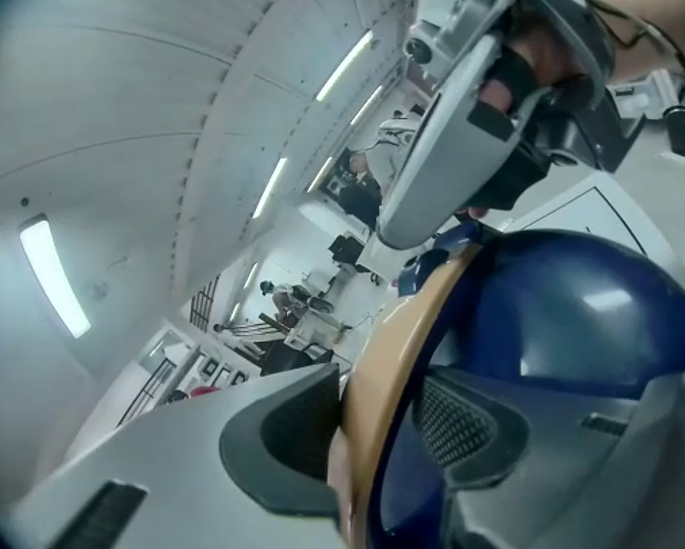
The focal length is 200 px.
Measured from the camera, the closer of the point at x=191, y=285 and the point at x=393, y=271 is the point at x=393, y=271.
The point at x=233, y=199 sits 3.18 m from the camera.
Checking the point at x=349, y=102 against the point at x=348, y=88, the one with less depth is the point at x=348, y=88.
The camera is separated from the point at x=279, y=155 by 3.48 m.
The z-distance from the camera to the point at x=274, y=163 is 3.52 m.
The distance of the point at x=191, y=285 from the point at x=279, y=155 is about 2.83 m.
The point at x=274, y=163 lies at a distance from the point at x=348, y=88 of about 2.29 m.
